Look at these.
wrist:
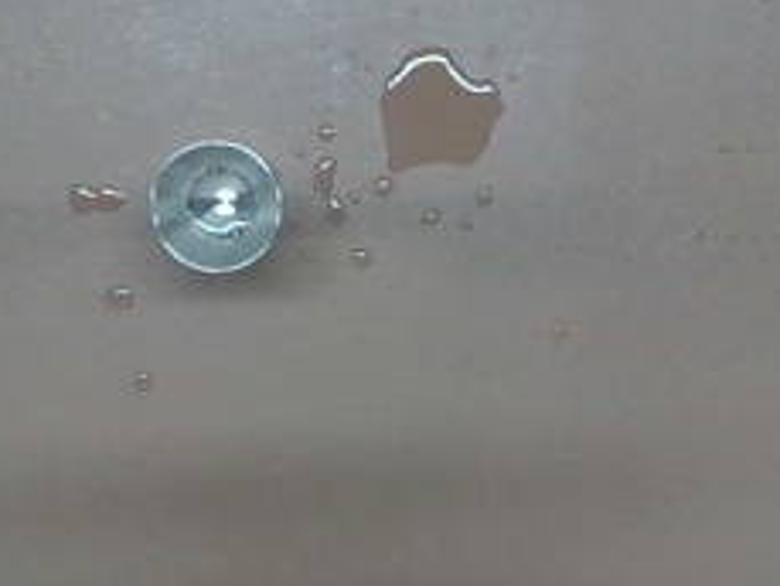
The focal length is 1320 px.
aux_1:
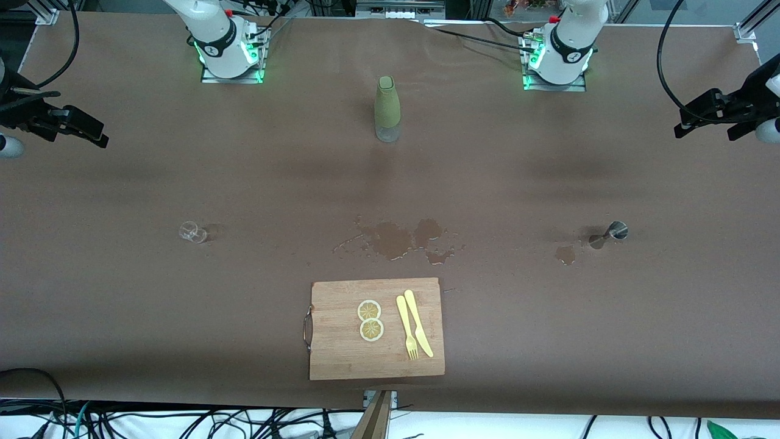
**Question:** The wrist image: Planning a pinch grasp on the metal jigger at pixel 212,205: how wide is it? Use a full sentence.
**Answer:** The metal jigger at pixel 212,205 has a width of 5.5 centimetres.

